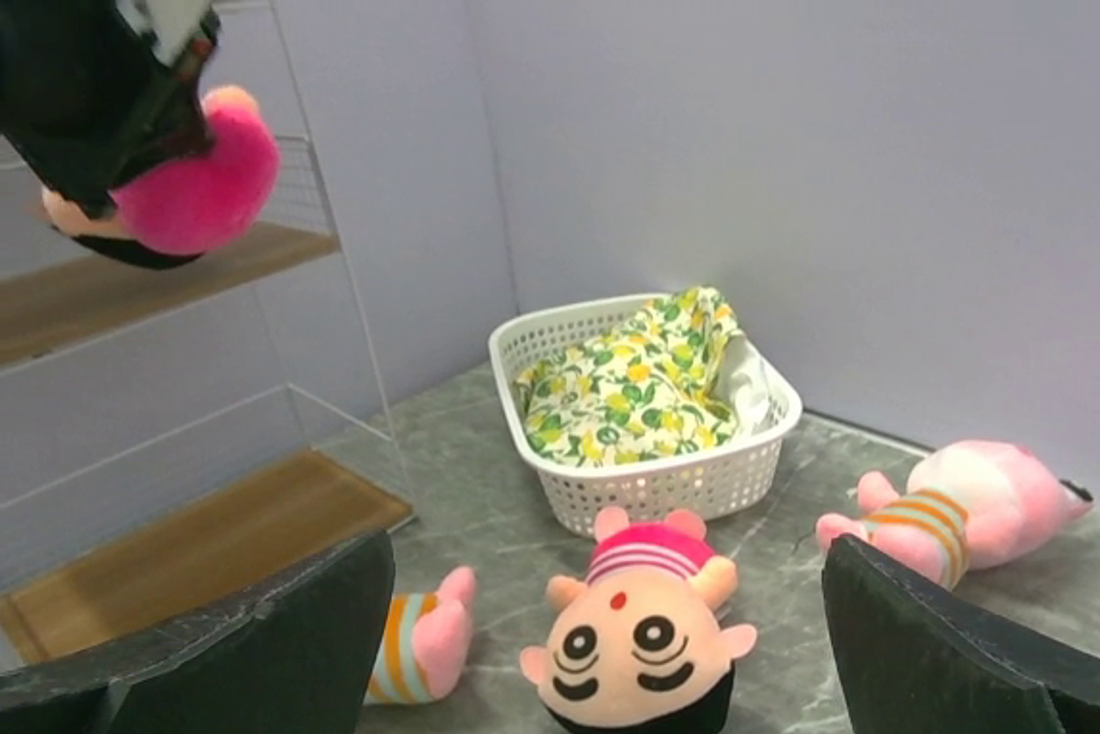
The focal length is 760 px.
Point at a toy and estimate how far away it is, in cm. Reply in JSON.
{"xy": [983, 504], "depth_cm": 51.5}
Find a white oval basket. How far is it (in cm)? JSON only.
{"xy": [718, 481], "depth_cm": 60.0}
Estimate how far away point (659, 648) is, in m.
0.410
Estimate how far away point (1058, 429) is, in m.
0.625
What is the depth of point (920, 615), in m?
0.099
